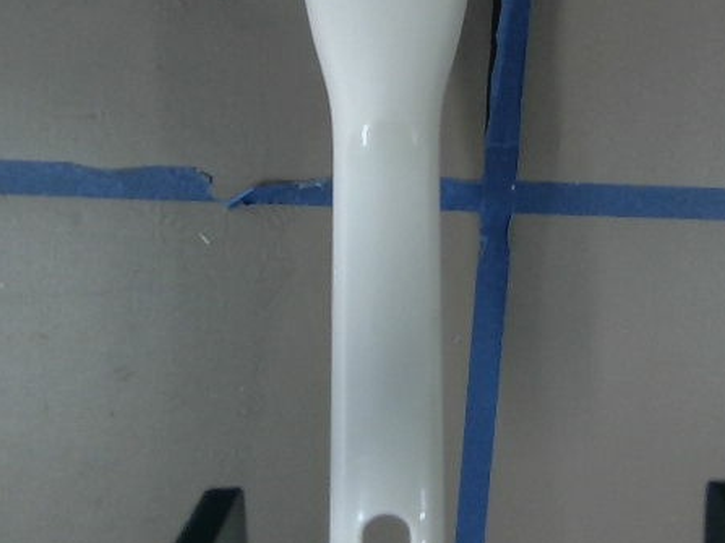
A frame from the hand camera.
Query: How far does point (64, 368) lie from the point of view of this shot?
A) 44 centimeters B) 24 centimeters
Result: B)
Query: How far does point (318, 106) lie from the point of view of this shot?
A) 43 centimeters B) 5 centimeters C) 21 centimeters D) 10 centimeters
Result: C)
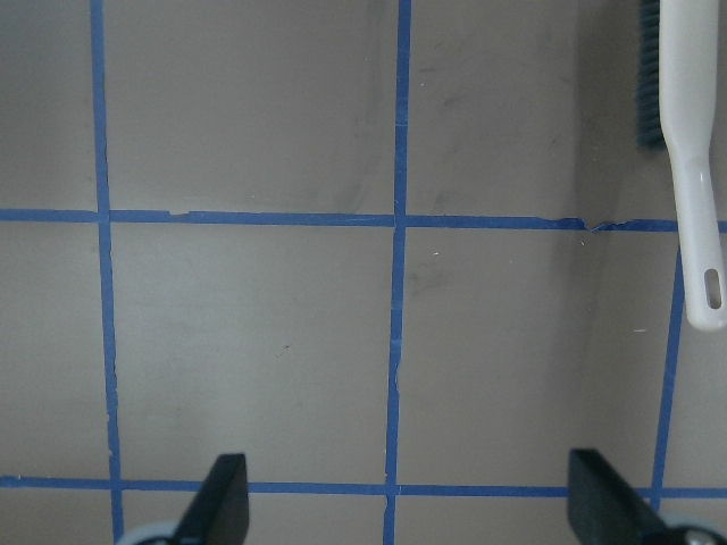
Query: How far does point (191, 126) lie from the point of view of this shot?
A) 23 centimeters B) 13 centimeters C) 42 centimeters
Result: C)
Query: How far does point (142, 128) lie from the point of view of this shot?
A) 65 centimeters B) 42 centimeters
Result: B)
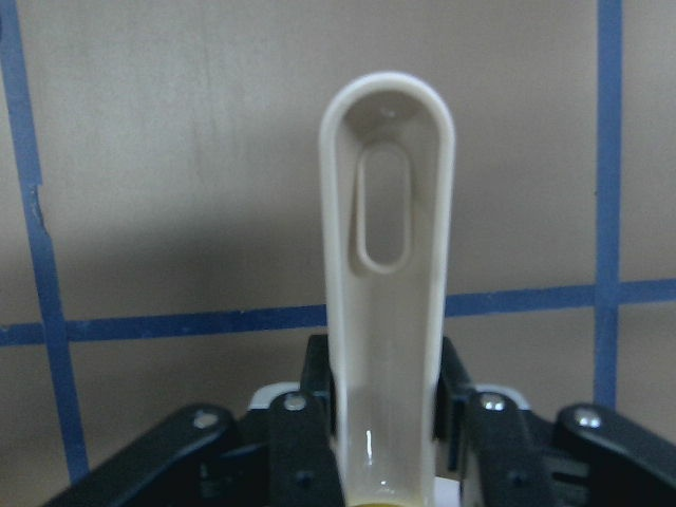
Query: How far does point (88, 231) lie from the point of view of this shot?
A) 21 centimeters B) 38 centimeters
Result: A)
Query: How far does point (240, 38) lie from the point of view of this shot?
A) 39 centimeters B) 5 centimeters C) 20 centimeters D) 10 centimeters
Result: C)
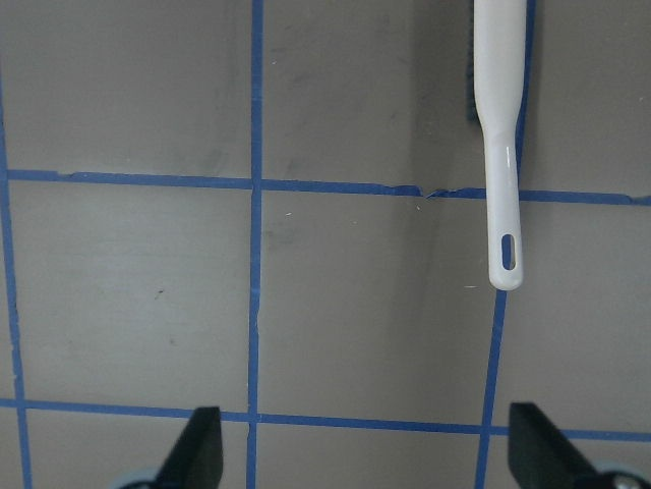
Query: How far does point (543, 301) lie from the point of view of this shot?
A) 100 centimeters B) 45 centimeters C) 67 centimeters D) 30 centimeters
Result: B)
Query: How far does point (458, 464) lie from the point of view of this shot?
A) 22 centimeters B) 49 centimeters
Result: B)
